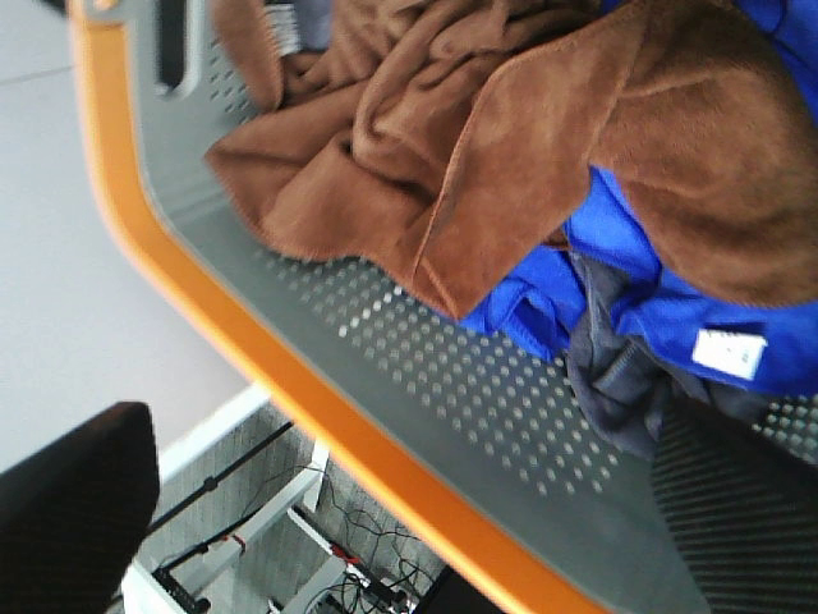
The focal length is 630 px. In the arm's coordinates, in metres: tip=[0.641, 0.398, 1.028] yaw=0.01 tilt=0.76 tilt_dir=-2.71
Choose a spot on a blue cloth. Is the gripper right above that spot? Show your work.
Blue cloth: pixel (612, 256)
Going straight down, the gripper lands at: (737, 135)
Error right in the picture ≈ -0.040 m
Error up in the picture ≈ -0.086 m
Picture right, in the arm's axes = (cos(yaw), sin(yaw)) = (cos(0.01), sin(0.01)) = (1.000, 0.010)
Picture up, in the arm's axes = (-sin(yaw), cos(yaw)) = (-0.010, 1.000)
Move = error right × picture right + error up × picture up = -0.040 × (1.000, 0.010) + (-0.086) × (-0.010, 1.000) = (-0.039, -0.086) m
Target = tip + move = (0.641, 0.398) + (-0.039, -0.086) = (0.602, 0.312) m
Distance to move = √((-0.039)² + (-0.086)²) = 0.094 m
Lined up (within 0.02 m)? 0.094 ≥ 0.02, so no
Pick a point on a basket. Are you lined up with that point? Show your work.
Basket: pixel (422, 383)
Going straight down, the gripper lands at: (737, 135)
Error right in the picture ≈ -0.099 m
Error up in the picture ≈ -0.159 m
Picture right, in the arm's axes = (cos(yaw), sin(yaw)) = (cos(0.01), sin(0.01)) = (1.000, 0.010)
Picture up, in the arm's axes = (-sin(yaw), cos(yaw)) = (-0.010, 1.000)
Move = error right × picture right + error up × picture up = -0.099 × (1.000, 0.010) + (-0.159) × (-0.010, 1.000) = (-0.097, -0.160) m
Target = tip + move = (0.641, 0.398) + (-0.097, -0.160) = (0.544, 0.238) m
Distance to move = √((-0.097)² + (-0.160)²) = 0.187 m
Lined up (within 0.02 m)? 0.187 ≥ 0.02, so no
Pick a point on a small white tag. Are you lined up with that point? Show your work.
Small white tag: pixel (729, 352)
Going straight down, the gripper lands at: (737, 135)
Error right in the picture ≈ 0.027 m
Error up in the picture ≈ -0.101 m
Picture right, in the arm's axes = (cos(yaw), sin(yaw)) = (cos(0.01), sin(0.01)) = (1.000, 0.010)
Picture up, in the arm's axes = (-sin(yaw), cos(yaw)) = (-0.010, 1.000)
Move = error right × picture right + error up × picture up = 0.027 × (1.000, 0.010) + (-0.101) × (-0.010, 1.000) = (0.028, -0.101) m
Target = tip + move = (0.641, 0.398) + (0.028, -0.101) = (0.669, 0.297) m
Distance to move = √(0.028² + (-0.101)²) = 0.105 m
Lined up (within 0.02 m)? 0.105 ≥ 0.02, so no
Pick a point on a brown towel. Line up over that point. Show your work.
Brown towel: pixel (511, 140)
Going straight down, the gripper lands at: (737, 135)
Error right in the picture ≈ -0.089 m
Error up in the picture ≈ -0.026 m
Picture right, in the arm's axes = (cos(yaw), sin(yaw)) = (cos(0.01), sin(0.01)) = (1.000, 0.010)
Picture up, in the arm's axes = (-sin(yaw), cos(yaw)) = (-0.010, 1.000)
Move = error right × picture right + error up × picture up = -0.089 × (1.000, 0.010) + (-0.026) × (-0.010, 1.000) = (-0.089, -0.027) m
Target = tip + move = (0.641, 0.398) + (-0.089, -0.027) = (0.552, 0.371) m
Distance to move = √((-0.089)² + (-0.027)²) = 0.093 m
Lined up to begin with (within 0.02 m)? 0.093 ≥ 0.02, so no
